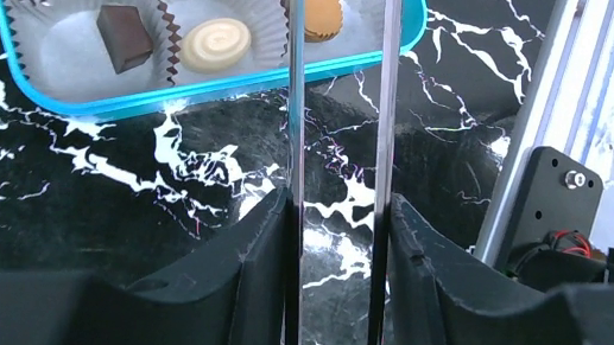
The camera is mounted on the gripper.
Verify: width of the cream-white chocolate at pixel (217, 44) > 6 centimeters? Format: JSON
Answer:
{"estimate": false}
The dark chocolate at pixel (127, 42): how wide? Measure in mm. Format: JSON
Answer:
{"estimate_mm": 20}
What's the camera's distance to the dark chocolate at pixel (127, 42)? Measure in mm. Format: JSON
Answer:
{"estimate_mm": 211}
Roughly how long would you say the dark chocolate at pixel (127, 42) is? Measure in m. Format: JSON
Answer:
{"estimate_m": 0.029}
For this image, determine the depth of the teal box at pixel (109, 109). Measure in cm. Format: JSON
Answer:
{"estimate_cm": 18.4}
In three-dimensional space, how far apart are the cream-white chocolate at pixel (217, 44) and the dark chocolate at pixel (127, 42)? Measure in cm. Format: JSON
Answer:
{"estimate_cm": 4.3}
